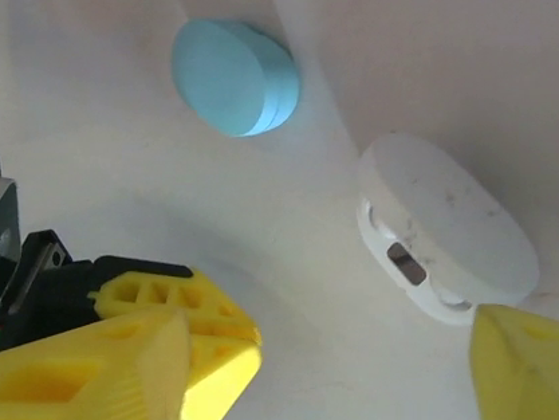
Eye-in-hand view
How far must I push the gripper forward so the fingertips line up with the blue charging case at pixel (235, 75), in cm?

About 12.6 centimeters along the axis.

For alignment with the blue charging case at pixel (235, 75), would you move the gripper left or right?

The blue charging case at pixel (235, 75)? left.

